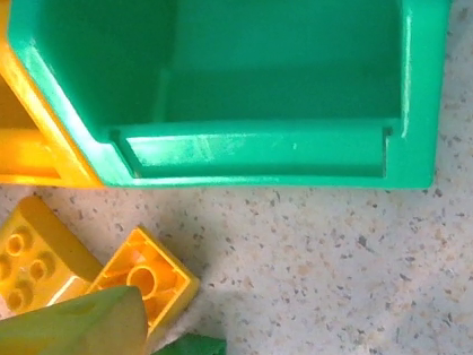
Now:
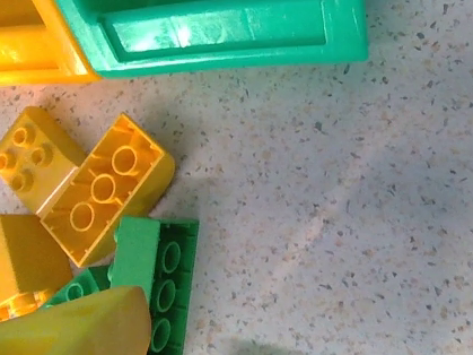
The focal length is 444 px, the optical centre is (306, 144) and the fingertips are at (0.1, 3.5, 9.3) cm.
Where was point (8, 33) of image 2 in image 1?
out of view
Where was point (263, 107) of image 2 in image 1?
[298, 215]
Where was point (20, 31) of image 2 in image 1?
[11, 134]
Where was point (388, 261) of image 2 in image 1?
out of view
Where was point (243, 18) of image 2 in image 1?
[287, 141]
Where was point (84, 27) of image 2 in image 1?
[92, 142]
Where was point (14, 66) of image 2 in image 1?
[4, 169]
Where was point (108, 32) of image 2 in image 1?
[122, 147]
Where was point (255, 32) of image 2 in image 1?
[301, 155]
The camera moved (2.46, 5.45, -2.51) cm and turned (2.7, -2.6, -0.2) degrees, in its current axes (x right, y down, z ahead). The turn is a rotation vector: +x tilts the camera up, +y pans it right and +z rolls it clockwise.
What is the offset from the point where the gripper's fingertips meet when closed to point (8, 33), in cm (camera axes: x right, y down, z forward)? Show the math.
Match in image 1: out of view, so can't triangulate
Depth ≈ 19.5 cm
Right of the camera ≈ -13.3 cm
Down from the camera ≈ -5.0 cm
From the fingertips = (right, down, depth) - fingertips = (-13.3, -5.0, 19.5) - (0.1, 3.5, 9.3) = (-13.4, -8.5, 10.2) cm
Between the fingers? no
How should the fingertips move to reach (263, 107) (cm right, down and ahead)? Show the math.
Match in image 1: (298, 215)
Lens distortion: small
Corrected for the turn = (298, 215) rotated by (-2.7, 2.6, 0.2) degrees = (318, 237)
Parallax in y = 237 - 107 = 130 px
Pixels from centre = 237 - 144 = 93 px
Depth = (focal length * move down - pixels from centre * move ahead) / parallax = (444 * 5.45 - 93 * (-2.51)) / 130 = (2419.8 - (-233.43)) / 130 = 2653.23 / 130 = 20.4 cm
Right of the camera = (x - centre x) * depth / focal length = (263 - 306) * 20.4 / 444 = -2.0 cm
Down from the camera = (y - centre y) * depth / focal length = (107 - 144) * 20.4 / 444 = -1.7 cm
From the fingertips = (right, down, depth) - fingertips = (-2.0, -1.7, 20.4) - (0.1, 3.5, 9.3) = (-2.1, -5.2, 11.1) cm
Between the fingers? no
